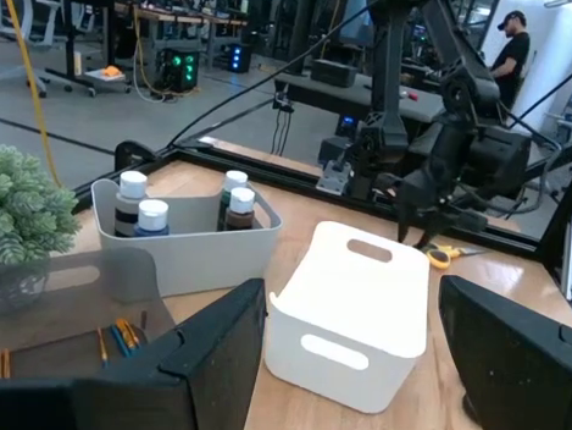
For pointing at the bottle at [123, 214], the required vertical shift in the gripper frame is down.
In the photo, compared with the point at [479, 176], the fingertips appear lower.
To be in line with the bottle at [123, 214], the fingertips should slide 8.7 inches to the left.
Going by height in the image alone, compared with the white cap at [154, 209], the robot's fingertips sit lower.
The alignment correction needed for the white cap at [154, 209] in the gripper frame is 6.5 inches to the left and 2.6 inches down.
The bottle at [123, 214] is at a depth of 17.1 inches.
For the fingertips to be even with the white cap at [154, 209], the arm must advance 10.5 inches.
